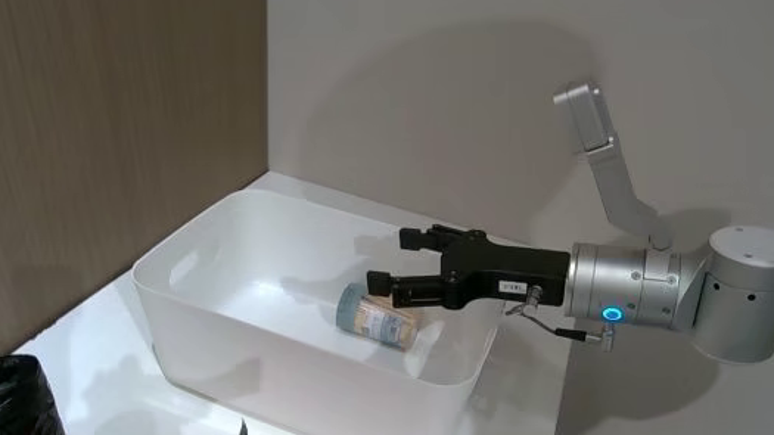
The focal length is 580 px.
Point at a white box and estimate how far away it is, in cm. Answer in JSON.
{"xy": [242, 286], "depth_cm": 64.6}
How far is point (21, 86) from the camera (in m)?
0.47
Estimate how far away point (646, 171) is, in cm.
69.4
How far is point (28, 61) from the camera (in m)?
0.47
